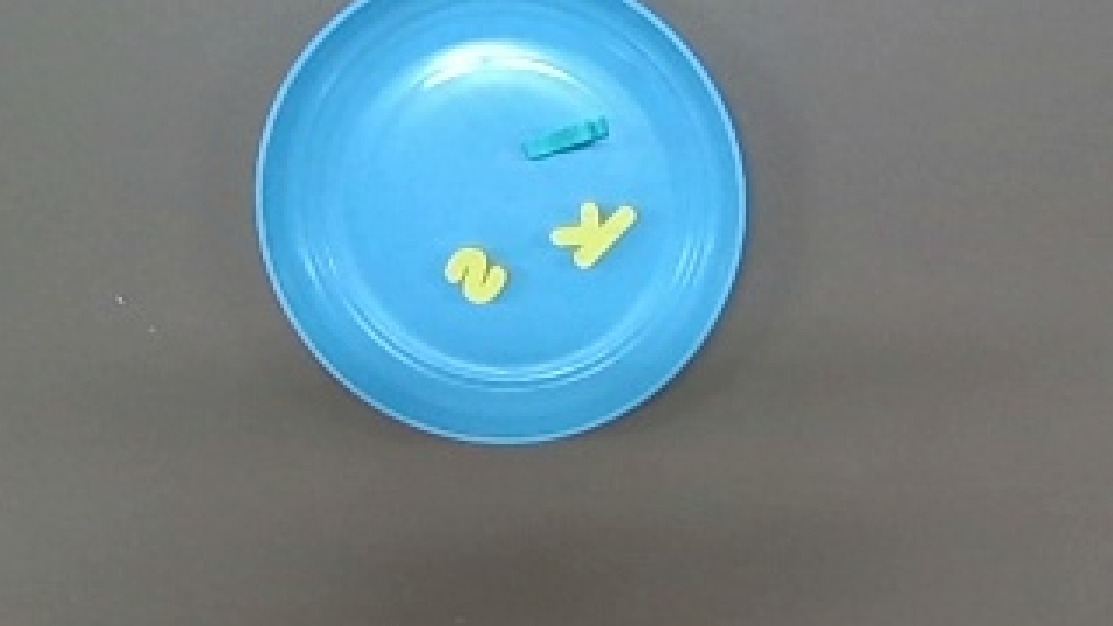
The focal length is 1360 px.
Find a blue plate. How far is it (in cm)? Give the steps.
Pixel: (498, 176)
Edge pixels: (260, 201), (743, 201)
Size in pixels = 743 - 260 = 483 px
True size ≈ 19.5 cm
Distance from the camera = focal length × true size / size in pixels = 1360 × 19.5 / 483 = 54.9 cm
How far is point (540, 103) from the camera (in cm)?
55.6
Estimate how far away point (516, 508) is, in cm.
60.2
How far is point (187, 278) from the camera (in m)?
0.57
